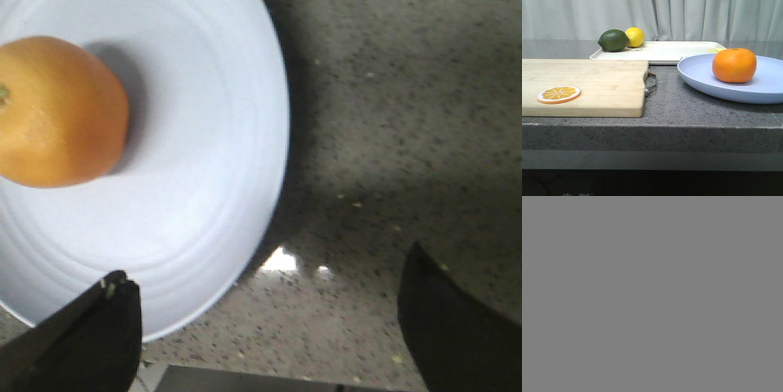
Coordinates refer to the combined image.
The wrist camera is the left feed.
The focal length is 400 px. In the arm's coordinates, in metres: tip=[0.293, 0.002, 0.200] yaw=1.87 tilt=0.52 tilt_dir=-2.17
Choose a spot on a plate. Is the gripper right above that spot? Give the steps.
Plate: at (197, 188)
Where the gripper would land: (327, 255)
Gap right in the picture ~ -0.069 m
Gap up in the picture ~ 0.036 m
Picture right, in the arm's axes = (cos(yaw), sin(yaw)) = (cos(1.87), sin(1.87)) = (-0.295, 0.956)
Picture up, in the arm's axes = (-sin(yaw), cos(yaw)) = (-0.956, -0.295)
Move = gap right * picture right + gap up * picture up = -0.069 * (-0.295, 0.956) + 0.036 * (-0.956, -0.295) = (-0.014, -0.077) m
New position = tip + move = (0.293, 0.002) + (-0.014, -0.077) = (0.279, -0.075) m
Length of the move = sqrt((-0.014)**2 + (-0.077)**2) = 0.078 m
Lined up (within 0.02 m)? 0.078 >= 0.02, so no
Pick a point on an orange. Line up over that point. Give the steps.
Orange: at (57, 114)
Where the gripper would land: (327, 255)
Gap right in the picture ~ -0.106 m
Gap up in the picture ~ 0.068 m
Picture right, in the arm's axes = (cos(yaw), sin(yaw)) = (cos(1.87), sin(1.87)) = (-0.295, 0.956)
Picture up, in the arm's axes = (-sin(yaw), cos(yaw)) = (-0.956, -0.295)
Move = gap right * picture right + gap up * picture up = -0.106 * (-0.295, 0.956) + 0.068 * (-0.956, -0.295) = (-0.034, -0.121) m
New position = tip + move = (0.293, 0.002) + (-0.034, -0.121) = (0.259, -0.119) m
Length of the move = sqrt((-0.034)**2 + (-0.121)**2) = 0.126 m
Lined up before moving (within 0.02 m)? 0.126 >= 0.02, so no
